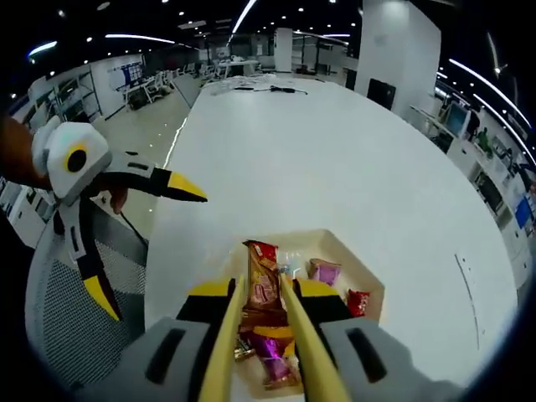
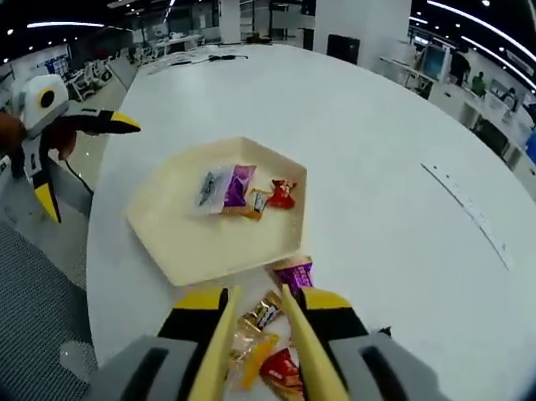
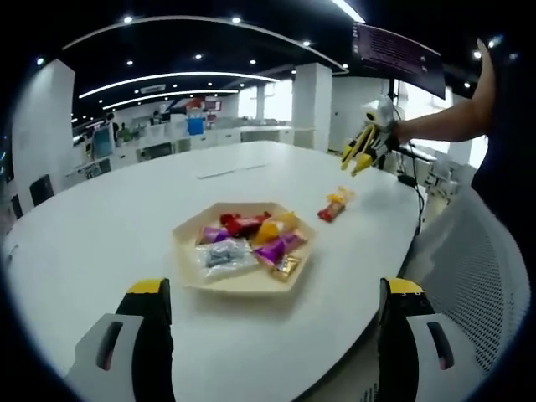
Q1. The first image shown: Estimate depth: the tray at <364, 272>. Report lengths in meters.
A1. 0.182 m.

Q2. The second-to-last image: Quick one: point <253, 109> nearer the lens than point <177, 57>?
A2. Yes.

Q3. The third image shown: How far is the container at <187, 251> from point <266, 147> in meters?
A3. 0.953 m.

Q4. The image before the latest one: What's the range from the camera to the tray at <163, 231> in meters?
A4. 0.224 m.

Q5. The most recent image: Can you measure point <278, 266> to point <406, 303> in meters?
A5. 0.172 m.

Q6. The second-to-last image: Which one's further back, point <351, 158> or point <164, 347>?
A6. Point <351, 158>.

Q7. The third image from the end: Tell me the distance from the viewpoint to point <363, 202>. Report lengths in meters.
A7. 0.298 m.

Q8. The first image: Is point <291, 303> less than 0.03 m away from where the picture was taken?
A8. No.

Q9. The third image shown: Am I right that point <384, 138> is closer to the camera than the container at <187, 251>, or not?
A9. No.

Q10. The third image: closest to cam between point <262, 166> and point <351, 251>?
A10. Point <351, 251>.

